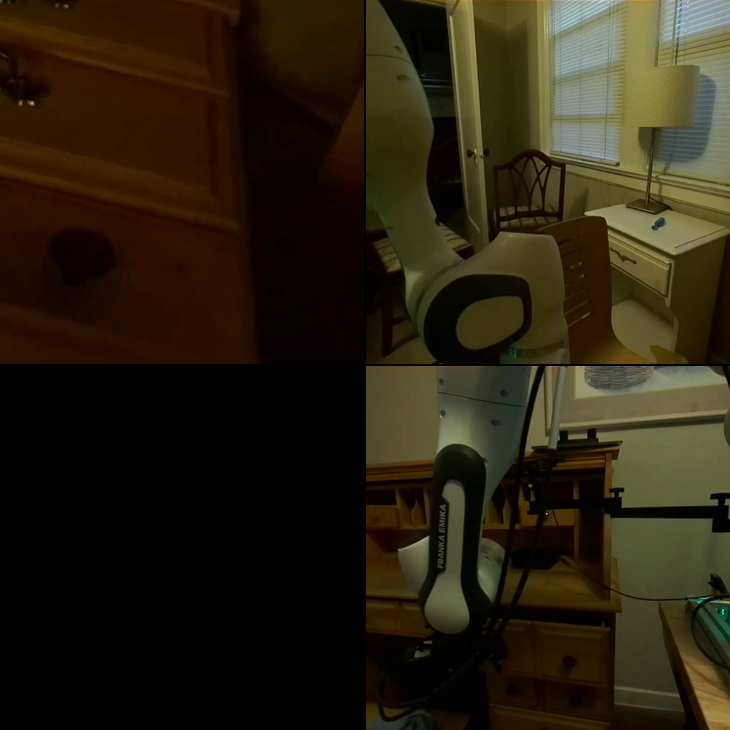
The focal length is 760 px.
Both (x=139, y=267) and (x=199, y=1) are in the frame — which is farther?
(x=199, y=1)

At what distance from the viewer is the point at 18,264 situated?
1.189 feet

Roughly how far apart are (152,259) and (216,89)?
0.200 m

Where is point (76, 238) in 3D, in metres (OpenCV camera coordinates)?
(-0.050, 0.027, 0.358)

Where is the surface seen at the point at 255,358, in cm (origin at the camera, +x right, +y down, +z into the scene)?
(3.3, 8.3, 37.1)

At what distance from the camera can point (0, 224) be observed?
0.382m

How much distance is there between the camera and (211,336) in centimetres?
36.4

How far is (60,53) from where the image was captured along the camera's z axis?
1.718 ft

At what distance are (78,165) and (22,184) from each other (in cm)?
3.7

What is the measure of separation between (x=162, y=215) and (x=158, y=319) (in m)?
0.077

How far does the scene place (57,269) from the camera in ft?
1.202

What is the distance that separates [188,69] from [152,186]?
155 millimetres

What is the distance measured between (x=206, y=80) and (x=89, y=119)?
120mm

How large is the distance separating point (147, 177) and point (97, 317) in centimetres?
11.2

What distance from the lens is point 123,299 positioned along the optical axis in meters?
0.364

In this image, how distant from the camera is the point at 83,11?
590mm

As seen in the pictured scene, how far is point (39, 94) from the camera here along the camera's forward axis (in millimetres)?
474

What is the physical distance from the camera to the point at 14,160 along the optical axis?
1.382ft

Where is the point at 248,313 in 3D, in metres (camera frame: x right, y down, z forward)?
(0.031, 0.064, 0.386)
